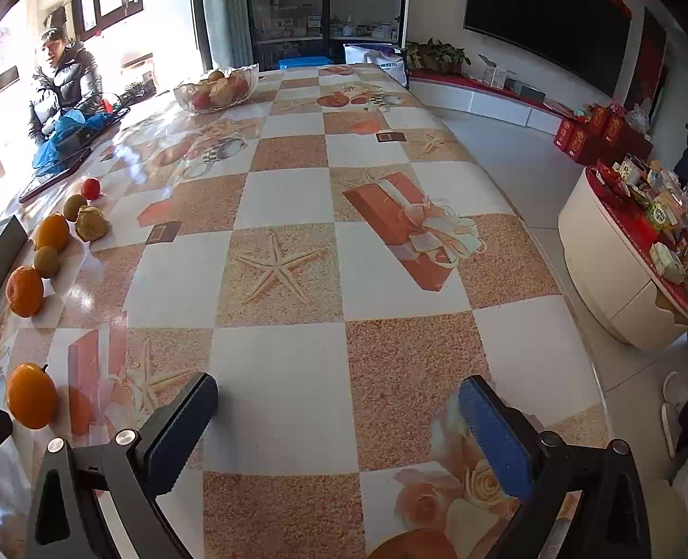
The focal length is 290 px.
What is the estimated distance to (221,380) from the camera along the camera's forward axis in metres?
0.11

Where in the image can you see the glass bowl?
(217, 88)

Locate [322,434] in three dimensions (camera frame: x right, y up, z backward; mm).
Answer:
(-8, -59, -99)

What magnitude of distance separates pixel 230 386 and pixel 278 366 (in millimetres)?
23

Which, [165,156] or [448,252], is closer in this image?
[448,252]

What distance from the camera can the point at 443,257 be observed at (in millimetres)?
151

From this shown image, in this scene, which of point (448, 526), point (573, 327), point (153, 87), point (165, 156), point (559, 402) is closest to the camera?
point (448, 526)

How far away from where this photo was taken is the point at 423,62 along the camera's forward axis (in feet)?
5.08

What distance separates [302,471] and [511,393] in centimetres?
9.3

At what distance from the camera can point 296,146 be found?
9.17 inches

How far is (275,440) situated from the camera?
3.79 inches

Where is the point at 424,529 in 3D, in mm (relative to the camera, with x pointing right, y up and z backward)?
(31, -91, -73)

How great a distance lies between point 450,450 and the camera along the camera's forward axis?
0.09 metres

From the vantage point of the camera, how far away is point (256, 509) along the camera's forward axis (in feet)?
0.26

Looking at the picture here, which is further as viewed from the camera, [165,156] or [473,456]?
[165,156]

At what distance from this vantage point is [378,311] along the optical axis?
13.2 centimetres

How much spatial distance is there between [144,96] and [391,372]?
1393 mm

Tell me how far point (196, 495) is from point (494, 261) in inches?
7.30
